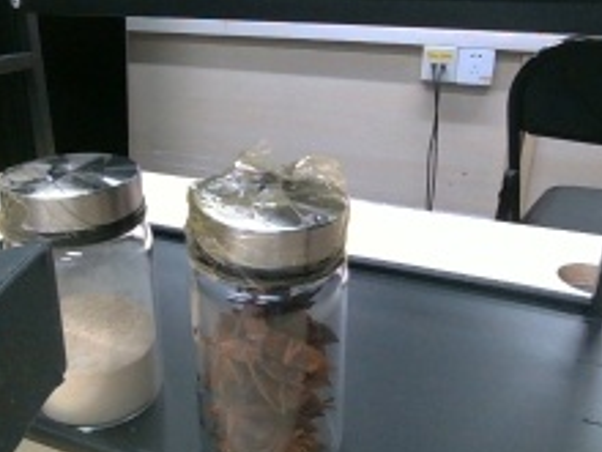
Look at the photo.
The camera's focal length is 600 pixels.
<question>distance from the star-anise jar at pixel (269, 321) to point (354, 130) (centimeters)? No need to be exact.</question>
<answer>My estimate is 164 centimeters.</answer>
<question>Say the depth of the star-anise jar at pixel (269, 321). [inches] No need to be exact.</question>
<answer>The star-anise jar at pixel (269, 321) sits about 9 inches away.</answer>
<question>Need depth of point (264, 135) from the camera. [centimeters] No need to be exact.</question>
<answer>Point (264, 135) sits about 194 centimeters away.</answer>
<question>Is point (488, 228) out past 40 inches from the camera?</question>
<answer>no</answer>
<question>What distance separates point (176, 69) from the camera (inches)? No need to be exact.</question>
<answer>Point (176, 69) sits about 78 inches away.</answer>
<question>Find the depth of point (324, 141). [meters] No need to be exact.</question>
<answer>About 1.87 meters from the camera.</answer>
